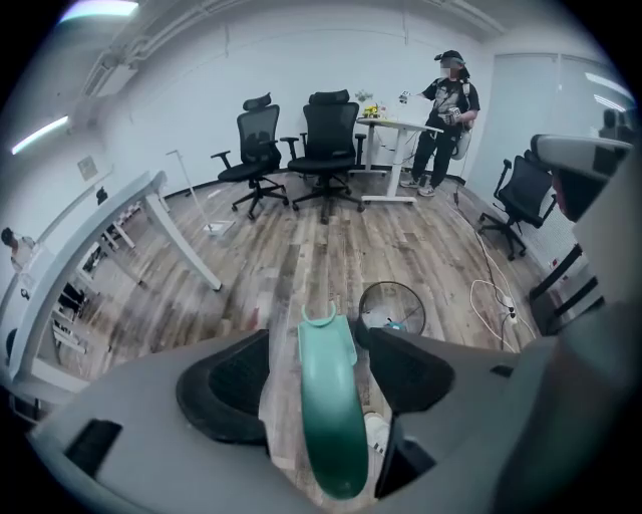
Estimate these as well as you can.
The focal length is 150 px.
How far away does point <224, 180> sit from the point where this was shot, in mm?

approximately 1141 mm

What distance is there between point <365, 127> and point <224, 180>, in mm?

approximately 2007 mm

How much further away from here is point <340, 262> than point <377, 302>, in mm?

approximately 220 mm

How far does the camera sit from point <315, 257>, in mm?

approximately 996 mm

How much distance separates the camera from point <316, 167>, in mm?

approximately 977 mm

In three-dimensional space, how far apart are point <340, 262> and point <377, 302>, in mm?

approximately 341 mm

I need to know which of point <457, 197> and point <365, 127> is farther from the camera.

point <365, 127>

